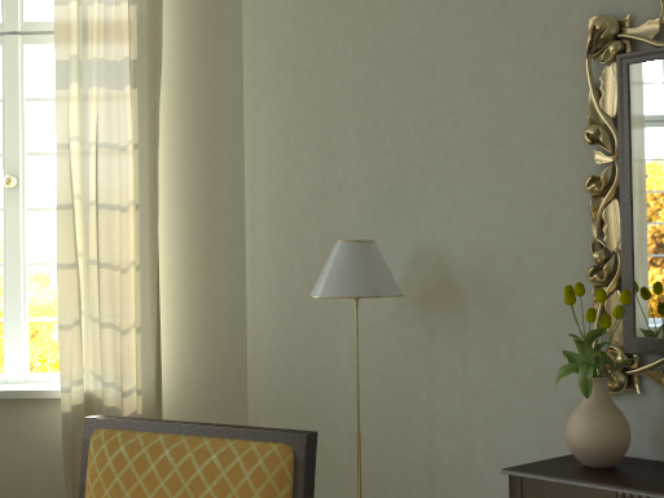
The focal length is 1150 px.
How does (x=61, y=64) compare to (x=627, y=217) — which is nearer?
(x=627, y=217)

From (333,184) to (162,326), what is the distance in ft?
3.88

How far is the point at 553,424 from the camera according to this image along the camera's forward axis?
431cm

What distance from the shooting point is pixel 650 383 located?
4.01 meters

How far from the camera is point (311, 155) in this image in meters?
5.30

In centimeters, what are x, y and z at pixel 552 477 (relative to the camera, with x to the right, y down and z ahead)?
(70, 73, 367)

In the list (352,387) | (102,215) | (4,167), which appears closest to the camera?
(352,387)

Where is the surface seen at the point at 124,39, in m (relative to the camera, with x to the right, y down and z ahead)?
(-1.00, -1.02, 5.53)

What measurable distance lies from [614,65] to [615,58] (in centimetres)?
3

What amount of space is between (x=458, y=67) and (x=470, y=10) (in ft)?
0.76

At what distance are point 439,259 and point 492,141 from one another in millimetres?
543

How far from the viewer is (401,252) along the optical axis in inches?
192

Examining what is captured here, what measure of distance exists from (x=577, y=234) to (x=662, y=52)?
28.7 inches

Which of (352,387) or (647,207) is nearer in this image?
(647,207)

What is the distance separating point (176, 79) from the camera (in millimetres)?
5675

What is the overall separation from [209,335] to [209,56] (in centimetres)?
138

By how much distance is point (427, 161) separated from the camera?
15.6 feet

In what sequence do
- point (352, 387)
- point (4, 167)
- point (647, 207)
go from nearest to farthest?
point (647, 207)
point (352, 387)
point (4, 167)

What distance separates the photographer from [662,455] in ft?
13.1

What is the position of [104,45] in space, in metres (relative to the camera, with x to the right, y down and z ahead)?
(-1.10, -0.98, 5.52)

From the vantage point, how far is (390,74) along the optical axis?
4925mm

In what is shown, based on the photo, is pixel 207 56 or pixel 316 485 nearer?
pixel 316 485

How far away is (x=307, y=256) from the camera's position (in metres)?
5.32
